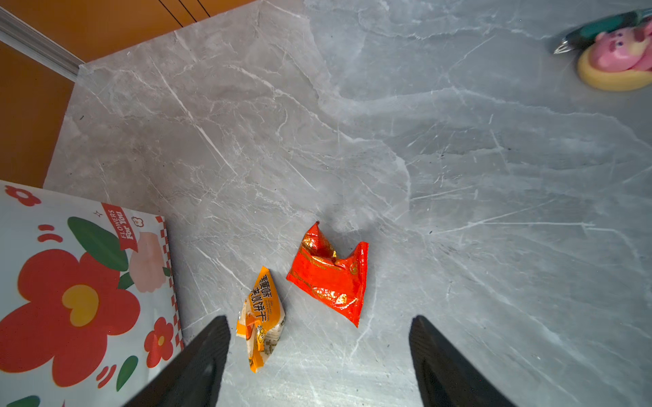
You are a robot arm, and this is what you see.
**Approach-axis distance from fingertips to the tiny orange-yellow packet at (261,321), please.
(1) 0.057 meters
(2) 0.090 meters
(3) 0.023 meters
(4) 0.036 meters**
2

**How far away along the pointing direction is the red snack packet at (329,277) from the gripper fingertips?
(1) 0.174 meters
(2) 0.113 meters
(3) 0.268 meters
(4) 0.073 meters**
2

**Tell me which way, left or right, the TCP should go for the red snack packet at (329,277).
(1) left
(2) right**
2

**what sideways move puts the gripper in line with the tiny orange-yellow packet at (261,321)?
(1) left by 0.054 meters
(2) right by 0.054 meters**
1

